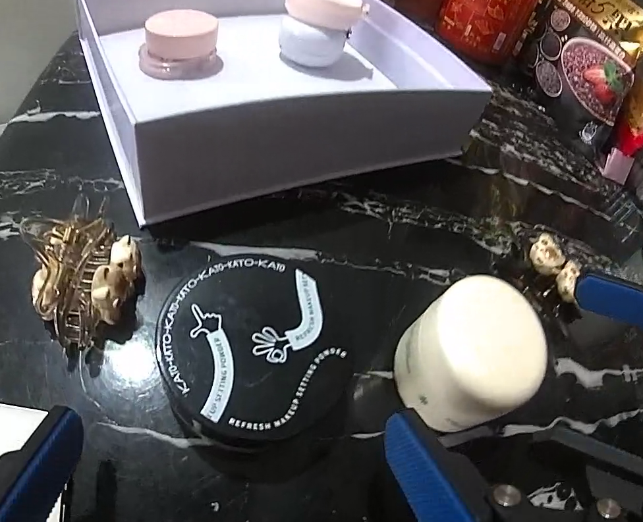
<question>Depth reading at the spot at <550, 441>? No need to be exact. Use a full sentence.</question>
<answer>Along the camera's viewing axis, the spot at <550, 441> is 176 mm out.</answer>
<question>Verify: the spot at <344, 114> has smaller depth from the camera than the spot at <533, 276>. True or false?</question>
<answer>true</answer>
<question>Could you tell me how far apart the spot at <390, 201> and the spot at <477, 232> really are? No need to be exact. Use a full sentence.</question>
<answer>Between the spot at <390, 201> and the spot at <477, 232>, the distance is 61 mm.</answer>
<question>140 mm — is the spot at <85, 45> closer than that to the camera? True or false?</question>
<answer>false</answer>
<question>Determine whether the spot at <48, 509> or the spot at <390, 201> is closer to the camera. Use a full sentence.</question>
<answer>In the comparison between the spot at <48, 509> and the spot at <390, 201>, the closer to the camera is the spot at <48, 509>.</answer>
